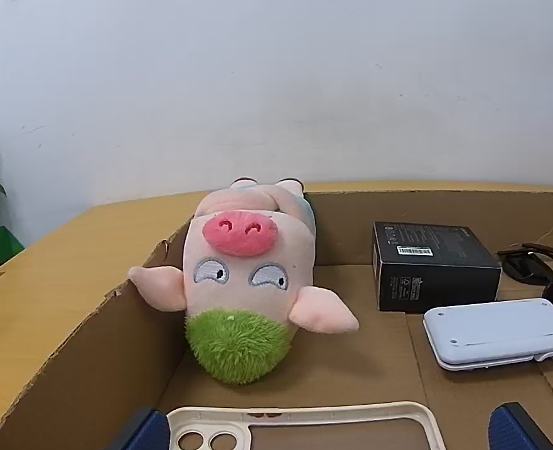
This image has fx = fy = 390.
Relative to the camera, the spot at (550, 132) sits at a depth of 74.6 cm.
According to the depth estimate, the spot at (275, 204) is 28.9 cm from the camera.
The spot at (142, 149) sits 86.9 cm from the camera.
